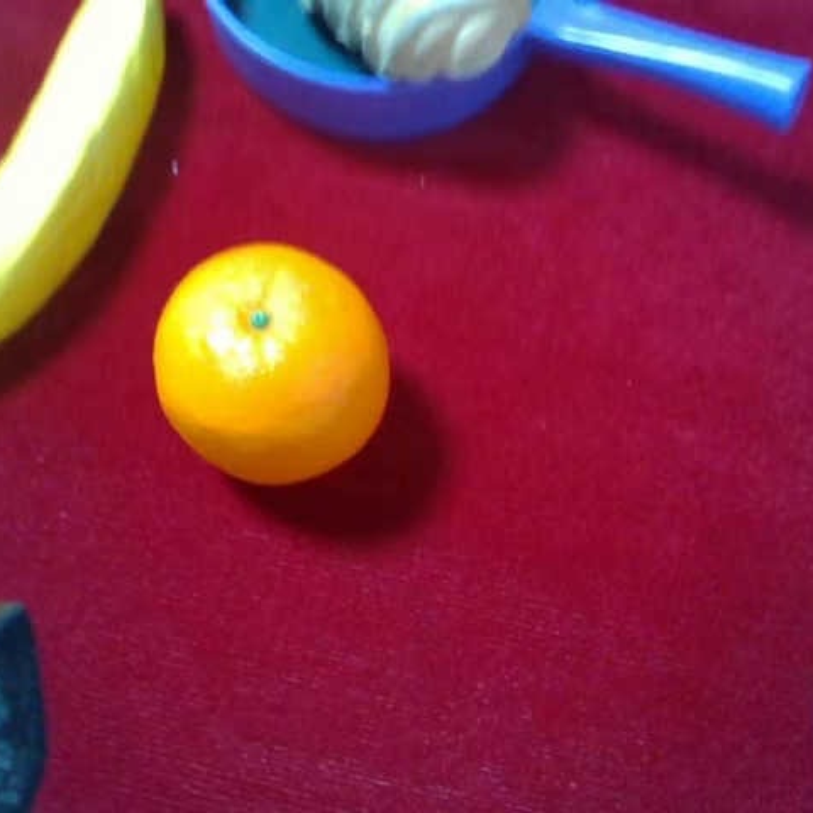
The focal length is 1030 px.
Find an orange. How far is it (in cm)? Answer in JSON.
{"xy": [271, 359], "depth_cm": 30.5}
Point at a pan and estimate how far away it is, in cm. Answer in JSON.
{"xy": [344, 94], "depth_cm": 37.7}
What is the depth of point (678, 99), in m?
0.419
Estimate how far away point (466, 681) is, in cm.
34.7
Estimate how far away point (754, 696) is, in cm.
35.0
